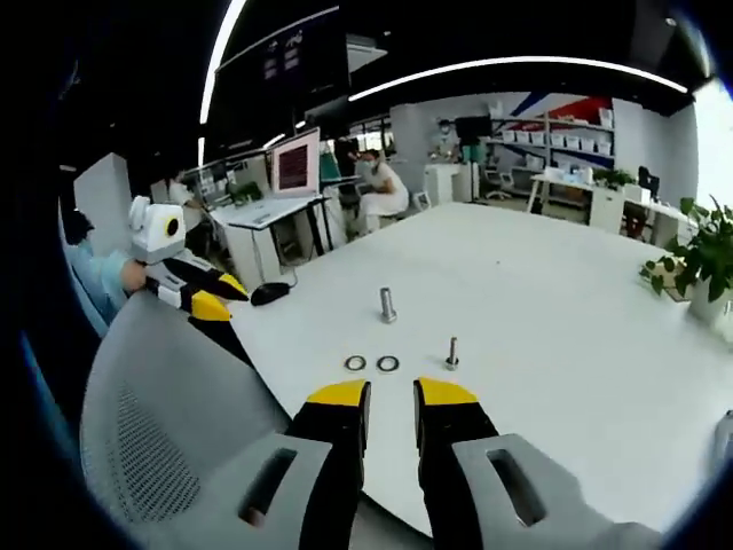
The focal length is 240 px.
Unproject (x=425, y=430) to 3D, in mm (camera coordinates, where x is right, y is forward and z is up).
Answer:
(14, 70, -54)

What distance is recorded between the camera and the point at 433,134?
17.579ft

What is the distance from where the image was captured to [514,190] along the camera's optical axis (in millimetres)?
4361

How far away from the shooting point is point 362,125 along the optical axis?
20.169 feet

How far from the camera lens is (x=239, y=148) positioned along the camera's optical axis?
4.210 metres

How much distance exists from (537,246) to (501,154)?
199.85 inches

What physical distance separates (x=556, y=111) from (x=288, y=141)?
5.473 metres

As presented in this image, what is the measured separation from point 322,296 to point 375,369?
0.260m

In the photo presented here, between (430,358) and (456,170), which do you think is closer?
(430,358)

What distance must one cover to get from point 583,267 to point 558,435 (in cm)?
52.1

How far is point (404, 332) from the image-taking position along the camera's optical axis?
1.374 feet

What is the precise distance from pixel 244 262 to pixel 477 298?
2064 mm

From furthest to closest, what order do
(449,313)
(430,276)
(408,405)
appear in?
(430,276) → (449,313) → (408,405)

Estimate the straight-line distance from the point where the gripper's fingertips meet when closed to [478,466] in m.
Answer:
0.082

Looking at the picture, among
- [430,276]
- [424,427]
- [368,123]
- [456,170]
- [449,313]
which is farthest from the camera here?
[368,123]

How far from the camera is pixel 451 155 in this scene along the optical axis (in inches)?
175.73

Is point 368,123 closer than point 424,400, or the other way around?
point 424,400

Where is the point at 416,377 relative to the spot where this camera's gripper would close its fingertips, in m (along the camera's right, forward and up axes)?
(0.036, 0.202, -0.097)

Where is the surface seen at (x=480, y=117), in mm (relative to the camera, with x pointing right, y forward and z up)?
(1599, 3209, 2578)

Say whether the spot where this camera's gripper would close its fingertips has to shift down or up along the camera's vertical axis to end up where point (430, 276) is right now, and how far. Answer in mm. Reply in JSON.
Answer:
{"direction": "up", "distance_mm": 46}

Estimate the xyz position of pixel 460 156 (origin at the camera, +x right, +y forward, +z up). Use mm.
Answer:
(1449, 4055, 2192)

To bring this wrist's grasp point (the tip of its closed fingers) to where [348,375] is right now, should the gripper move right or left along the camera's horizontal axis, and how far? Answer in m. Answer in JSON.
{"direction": "left", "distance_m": 0.065}

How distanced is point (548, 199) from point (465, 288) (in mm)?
4640

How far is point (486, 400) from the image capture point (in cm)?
27.3

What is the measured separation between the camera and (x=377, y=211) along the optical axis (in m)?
2.384

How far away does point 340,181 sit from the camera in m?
1.949

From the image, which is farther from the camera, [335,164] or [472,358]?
[335,164]
